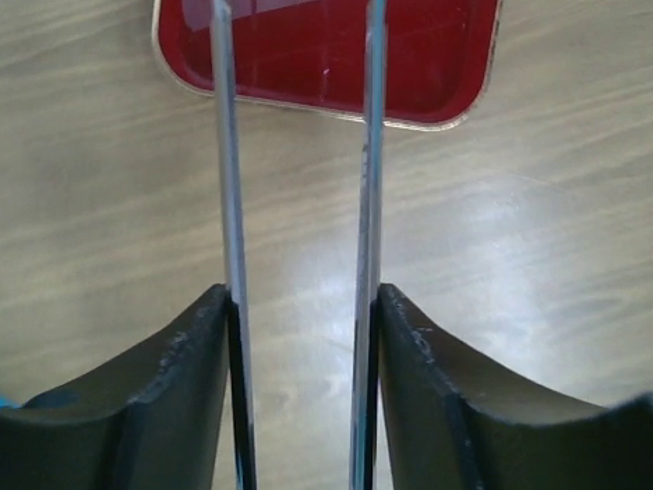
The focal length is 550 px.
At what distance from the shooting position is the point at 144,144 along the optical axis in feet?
0.933

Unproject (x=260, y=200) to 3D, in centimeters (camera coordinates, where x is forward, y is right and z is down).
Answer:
(29.5, -3.6, -2.4)

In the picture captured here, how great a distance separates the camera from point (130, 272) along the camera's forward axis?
0.970 ft

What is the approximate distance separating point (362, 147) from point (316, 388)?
140 millimetres

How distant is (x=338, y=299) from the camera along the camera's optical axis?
30.8cm

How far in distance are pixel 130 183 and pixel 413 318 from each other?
215mm

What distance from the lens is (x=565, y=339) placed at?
0.323 metres

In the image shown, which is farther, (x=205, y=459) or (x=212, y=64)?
(x=212, y=64)

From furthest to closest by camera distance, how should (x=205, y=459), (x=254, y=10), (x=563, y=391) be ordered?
(x=563, y=391) → (x=254, y=10) → (x=205, y=459)

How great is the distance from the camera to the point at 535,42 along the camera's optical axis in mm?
291

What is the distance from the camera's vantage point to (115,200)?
0.945 feet

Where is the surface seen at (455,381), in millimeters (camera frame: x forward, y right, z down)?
(84, 20, 21)

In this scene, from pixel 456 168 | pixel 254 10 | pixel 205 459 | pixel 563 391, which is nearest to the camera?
pixel 205 459

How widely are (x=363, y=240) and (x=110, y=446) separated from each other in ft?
0.815

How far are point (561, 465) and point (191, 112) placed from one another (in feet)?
0.877

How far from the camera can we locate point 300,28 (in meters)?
0.278

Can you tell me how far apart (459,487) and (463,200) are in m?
0.246

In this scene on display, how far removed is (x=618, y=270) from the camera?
1.044 ft

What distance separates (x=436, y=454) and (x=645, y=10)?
0.304m

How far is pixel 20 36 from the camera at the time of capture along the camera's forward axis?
270 millimetres

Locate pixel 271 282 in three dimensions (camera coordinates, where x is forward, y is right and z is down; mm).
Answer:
(303, -31, 21)

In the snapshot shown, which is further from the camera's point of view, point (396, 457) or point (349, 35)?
point (349, 35)

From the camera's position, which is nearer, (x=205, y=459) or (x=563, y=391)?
(x=205, y=459)
